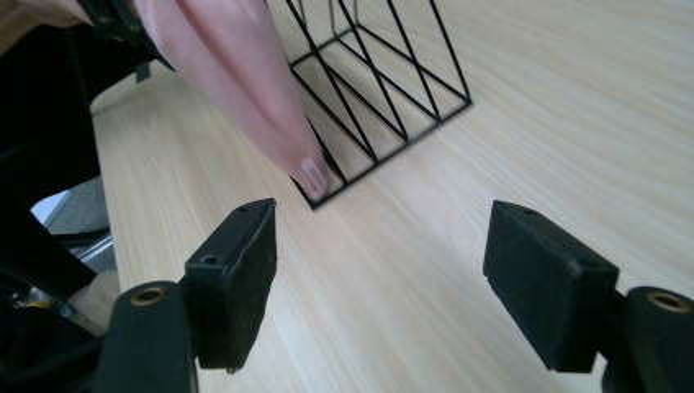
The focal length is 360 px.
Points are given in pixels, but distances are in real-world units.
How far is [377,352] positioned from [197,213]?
0.663 feet

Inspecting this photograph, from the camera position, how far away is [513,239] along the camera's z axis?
91 mm

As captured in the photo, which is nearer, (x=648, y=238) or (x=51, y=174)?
(x=648, y=238)

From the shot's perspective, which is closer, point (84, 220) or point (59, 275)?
point (59, 275)

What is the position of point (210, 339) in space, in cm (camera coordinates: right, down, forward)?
(-2.8, 2.9, 7.2)

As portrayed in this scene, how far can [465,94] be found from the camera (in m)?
0.295

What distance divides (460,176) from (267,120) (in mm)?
144

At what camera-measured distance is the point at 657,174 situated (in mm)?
222

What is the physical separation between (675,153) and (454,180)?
13.6 centimetres

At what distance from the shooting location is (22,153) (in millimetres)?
1048

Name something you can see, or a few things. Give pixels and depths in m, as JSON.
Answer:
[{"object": "cloth", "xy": [246, 81], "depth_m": 0.212}]

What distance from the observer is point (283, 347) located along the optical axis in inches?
9.24

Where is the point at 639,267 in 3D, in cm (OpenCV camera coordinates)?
(16.5, 3.9, 19.8)

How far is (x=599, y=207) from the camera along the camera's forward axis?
0.730 ft

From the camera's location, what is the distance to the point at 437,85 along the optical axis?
0.314 metres

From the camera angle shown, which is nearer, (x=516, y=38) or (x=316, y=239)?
(x=316, y=239)

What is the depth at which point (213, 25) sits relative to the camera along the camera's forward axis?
193 mm

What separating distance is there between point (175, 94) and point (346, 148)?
0.261 meters
